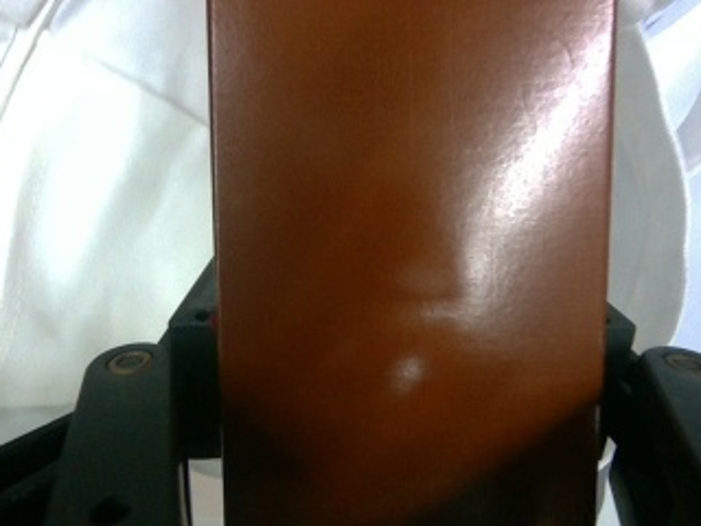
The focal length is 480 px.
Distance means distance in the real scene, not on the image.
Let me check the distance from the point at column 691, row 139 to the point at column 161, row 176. 8.9 inches
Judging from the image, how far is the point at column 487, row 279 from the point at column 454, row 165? 0.7 inches
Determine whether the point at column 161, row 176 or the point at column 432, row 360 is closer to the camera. the point at column 432, row 360
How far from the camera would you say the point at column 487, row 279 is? 2.7 inches
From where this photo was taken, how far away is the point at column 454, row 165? 2.7 inches
